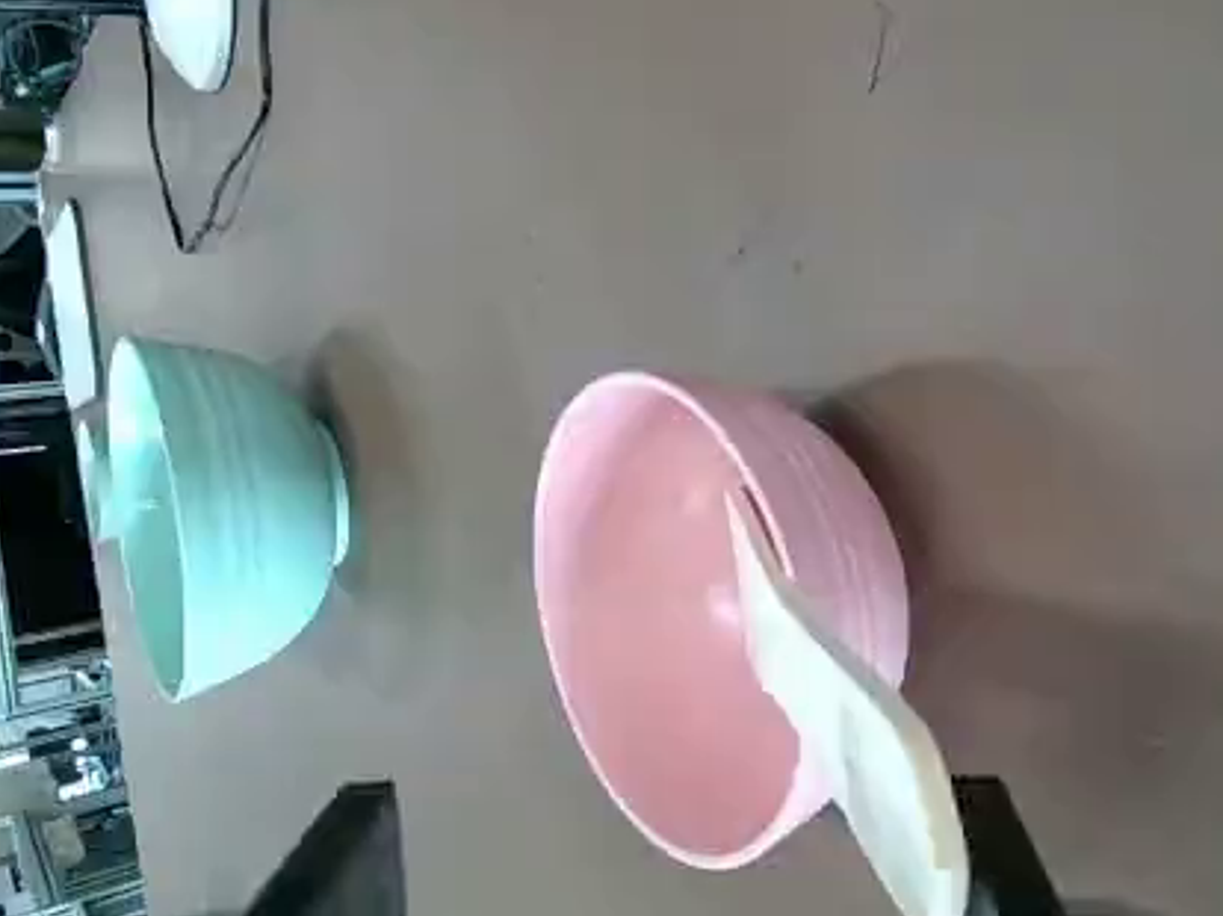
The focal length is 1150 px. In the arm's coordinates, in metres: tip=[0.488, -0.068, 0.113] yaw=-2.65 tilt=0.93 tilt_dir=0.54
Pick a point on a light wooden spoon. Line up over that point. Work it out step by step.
Light wooden spoon: pixel (843, 722)
Spot straight below the gripper: (845, 741)
Offset right in the picture ≈ 0.006 m
Offset up in the picture ≈ 0.007 m
Picture right, in the arm's axes = (cos(yaw), sin(yaw)) = (cos(-2.65), sin(-2.65)) = (-0.882, -0.472)
Picture up, in the arm's axes = (-sin(yaw), cos(yaw)) = (0.472, -0.882)
Move = offset right × picture right + offset up × picture up = 0.006 × (-0.882, -0.472) + 0.007 × (0.472, -0.882) = (-0.002, -0.009) m
Target = tip + move = (0.488, -0.068) + (-0.002, -0.009) = (0.486, -0.077) m
Distance to move = √((-0.002)² + (-0.009)²) = 0.009 m
Lined up before moving (within 0.02 m)? 0.009 < 0.02, so yes
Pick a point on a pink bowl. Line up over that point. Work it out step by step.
Pink bowl: pixel (683, 619)
Spot straight below the gripper: (845, 741)
Offset right in the picture ≈ -0.141 m
Offset up in the picture ≈ -0.035 m, after correcting for the viewing angle (in raw pixels, the point is above the landing spot)
Picture right, in the arm's axes = (cos(yaw), sin(yaw)) = (cos(-2.65), sin(-2.65)) = (-0.882, -0.472)
Picture up, in the arm's axes = (-sin(yaw), cos(yaw)) = (0.472, -0.882)
Move = offset right × picture right + offset up × picture up = -0.141 × (-0.882, -0.472) + (-0.035) × (0.472, -0.882) = (0.108, 0.097) m
Target = tip + move = (0.488, -0.068) + (0.108, 0.097) = (0.596, 0.029) m
Distance to move = √(0.108² + 0.097²) = 0.145 m
Lined up before moving (within 0.02 m)? 0.145 ≥ 0.02, so no
